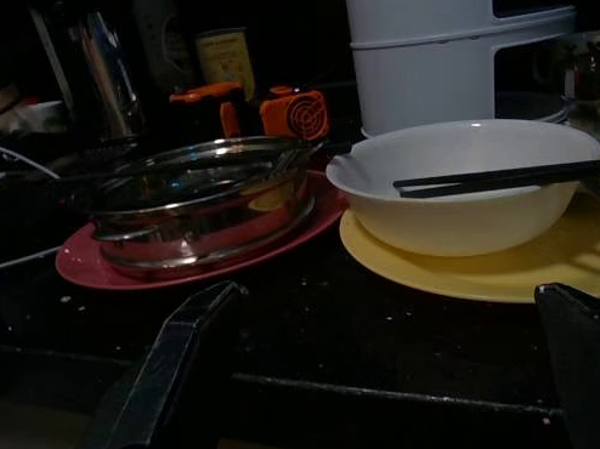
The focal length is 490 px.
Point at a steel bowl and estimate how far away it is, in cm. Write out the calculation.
Position in the image: (165, 225)
Edges: (97, 241), (305, 168)
Span in the image = sqrt((305 - 97)**2 + (241 - 168)**2) = 220 px
Physical span ~ 13.7 cm
Depth = focal length * physical span / span in the image = 490 * 13.7 / 220 = 30.5 cm
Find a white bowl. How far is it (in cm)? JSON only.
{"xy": [481, 222], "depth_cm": 24.0}
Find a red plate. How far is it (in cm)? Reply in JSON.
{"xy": [81, 265], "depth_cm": 32.7}
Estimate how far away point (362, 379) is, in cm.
20.1
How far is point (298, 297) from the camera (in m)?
0.267
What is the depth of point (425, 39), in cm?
45.8
